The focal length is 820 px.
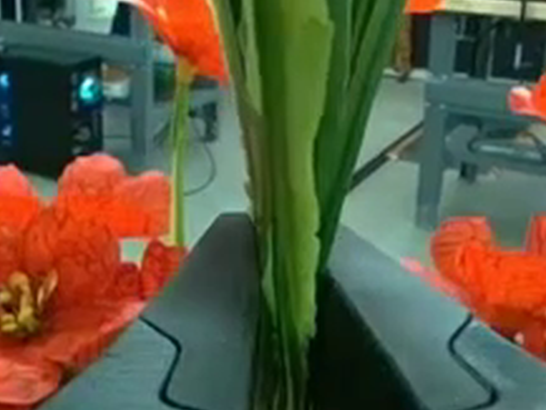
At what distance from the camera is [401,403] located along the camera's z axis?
0.225 ft

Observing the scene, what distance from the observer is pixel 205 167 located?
3.454m

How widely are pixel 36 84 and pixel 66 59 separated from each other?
0.157m

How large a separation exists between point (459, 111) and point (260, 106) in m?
2.802

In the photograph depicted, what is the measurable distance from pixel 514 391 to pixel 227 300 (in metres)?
0.027

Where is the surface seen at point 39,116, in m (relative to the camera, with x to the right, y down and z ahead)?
(-0.928, -0.349, 3.176)

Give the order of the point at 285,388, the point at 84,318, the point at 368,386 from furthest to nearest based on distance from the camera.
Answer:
1. the point at 84,318
2. the point at 285,388
3. the point at 368,386

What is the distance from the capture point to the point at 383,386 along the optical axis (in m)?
0.072

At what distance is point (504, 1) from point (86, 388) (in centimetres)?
258.4

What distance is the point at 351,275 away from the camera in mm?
88

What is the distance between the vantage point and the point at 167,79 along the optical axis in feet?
11.320

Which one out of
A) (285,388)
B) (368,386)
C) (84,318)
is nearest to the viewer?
(368,386)

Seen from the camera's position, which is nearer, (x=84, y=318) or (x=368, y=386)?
(x=368, y=386)

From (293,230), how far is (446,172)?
325.4 cm

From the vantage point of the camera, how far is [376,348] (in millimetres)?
74

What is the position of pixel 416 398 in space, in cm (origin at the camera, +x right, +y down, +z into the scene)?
(1.1, 1.5, 6.6)

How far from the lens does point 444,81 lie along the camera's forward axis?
2773mm

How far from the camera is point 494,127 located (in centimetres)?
286.3

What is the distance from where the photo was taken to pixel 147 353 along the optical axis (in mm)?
70

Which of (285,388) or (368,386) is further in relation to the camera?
(285,388)

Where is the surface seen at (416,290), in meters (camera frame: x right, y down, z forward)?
(0.014, 0.008, 0.084)

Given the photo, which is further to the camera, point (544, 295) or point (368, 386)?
point (544, 295)
